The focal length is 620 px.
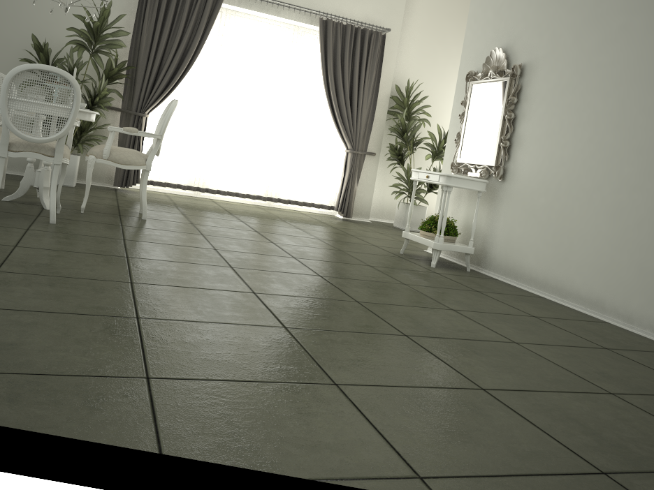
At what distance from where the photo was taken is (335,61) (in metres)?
7.91

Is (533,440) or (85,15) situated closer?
(533,440)

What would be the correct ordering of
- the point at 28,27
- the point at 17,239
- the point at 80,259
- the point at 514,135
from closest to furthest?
the point at 80,259 < the point at 17,239 < the point at 514,135 < the point at 28,27

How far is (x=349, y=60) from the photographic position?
7.99 meters

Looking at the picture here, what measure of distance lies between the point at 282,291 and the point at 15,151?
216cm

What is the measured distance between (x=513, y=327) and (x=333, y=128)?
5236 millimetres

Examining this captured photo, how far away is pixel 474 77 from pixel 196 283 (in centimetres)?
375

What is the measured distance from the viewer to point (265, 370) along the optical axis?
84.3 inches

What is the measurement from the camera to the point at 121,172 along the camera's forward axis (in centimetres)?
726

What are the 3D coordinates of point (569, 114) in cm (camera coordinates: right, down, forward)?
(184, -98, 460)

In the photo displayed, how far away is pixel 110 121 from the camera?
7.32 metres

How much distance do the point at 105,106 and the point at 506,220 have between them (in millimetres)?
4477

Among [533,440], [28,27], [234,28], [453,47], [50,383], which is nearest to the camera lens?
[50,383]

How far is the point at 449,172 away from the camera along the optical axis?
6114 mm

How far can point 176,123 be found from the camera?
754 centimetres

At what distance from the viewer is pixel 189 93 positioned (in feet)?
24.6

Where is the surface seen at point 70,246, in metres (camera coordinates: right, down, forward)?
(-1.50, 0.00, 3.62)

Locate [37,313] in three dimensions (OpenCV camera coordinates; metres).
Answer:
(-1.08, 0.25, 2.33)

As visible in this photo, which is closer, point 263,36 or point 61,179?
point 61,179

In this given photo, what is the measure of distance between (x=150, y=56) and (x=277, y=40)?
166 centimetres

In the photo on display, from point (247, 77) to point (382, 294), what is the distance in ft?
15.8

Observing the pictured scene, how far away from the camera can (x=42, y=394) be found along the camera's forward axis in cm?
168

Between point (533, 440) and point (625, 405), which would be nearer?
point (533, 440)
